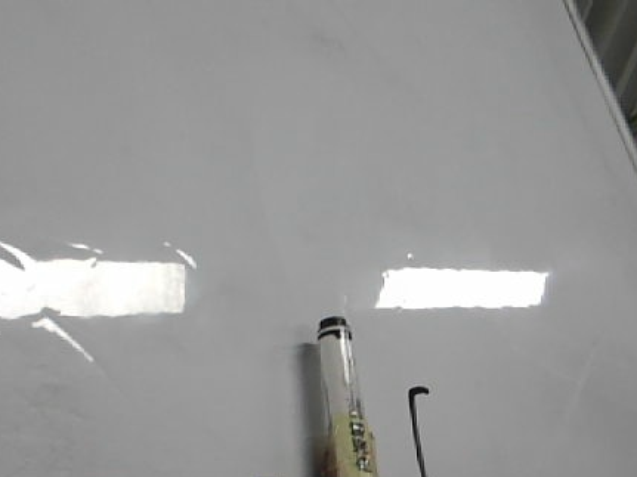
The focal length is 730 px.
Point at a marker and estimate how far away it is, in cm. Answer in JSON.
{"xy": [345, 412], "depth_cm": 30.6}
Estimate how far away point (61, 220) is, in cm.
27.7
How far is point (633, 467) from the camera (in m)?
0.435
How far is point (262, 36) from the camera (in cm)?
38.8
